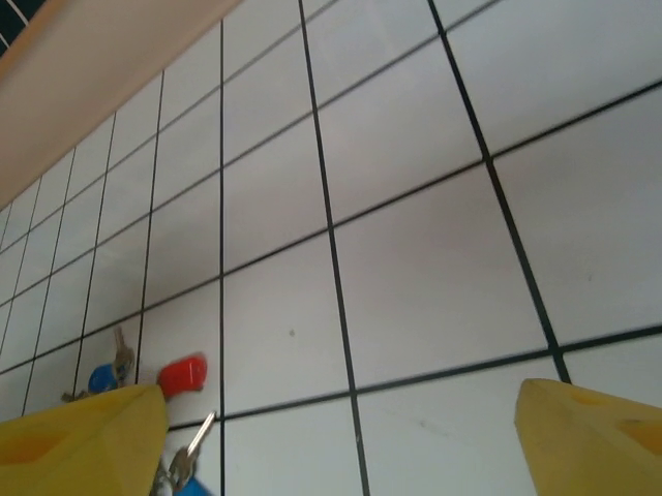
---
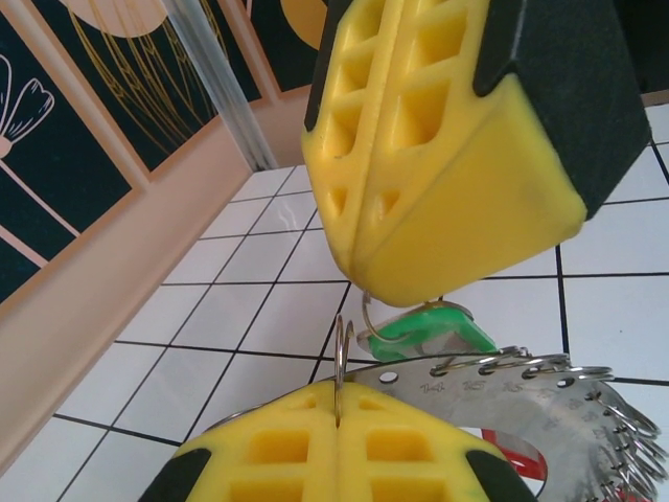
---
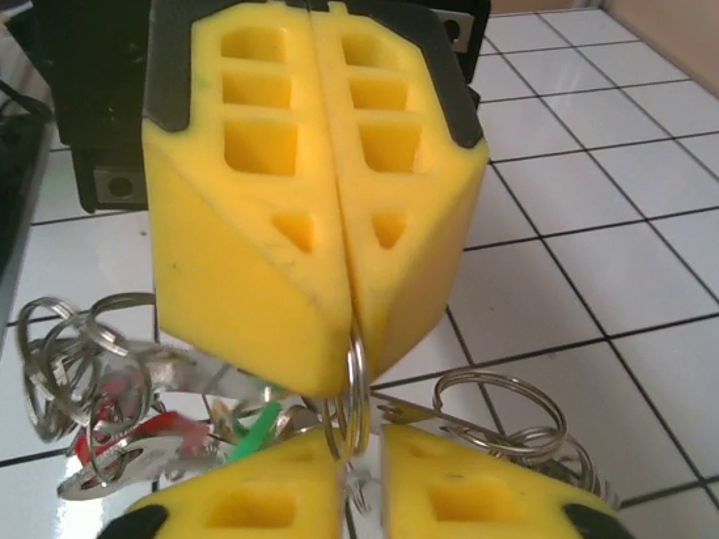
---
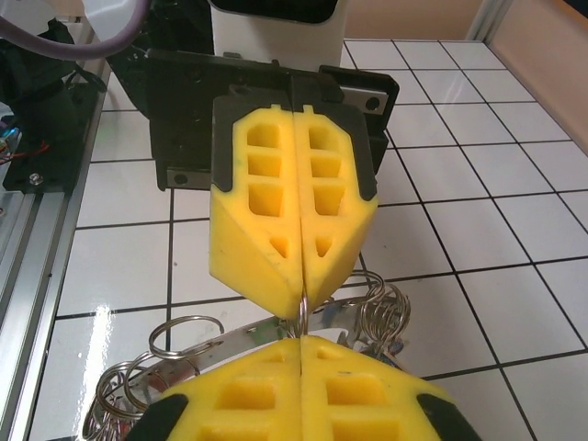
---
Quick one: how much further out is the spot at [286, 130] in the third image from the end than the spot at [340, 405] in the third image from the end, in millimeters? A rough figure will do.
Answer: Approx. 717 mm
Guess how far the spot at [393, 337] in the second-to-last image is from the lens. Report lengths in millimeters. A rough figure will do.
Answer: Approx. 65 mm
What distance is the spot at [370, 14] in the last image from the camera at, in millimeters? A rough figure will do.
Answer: Approx. 704 mm
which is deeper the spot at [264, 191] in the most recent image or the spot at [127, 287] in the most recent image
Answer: The spot at [127, 287] in the most recent image
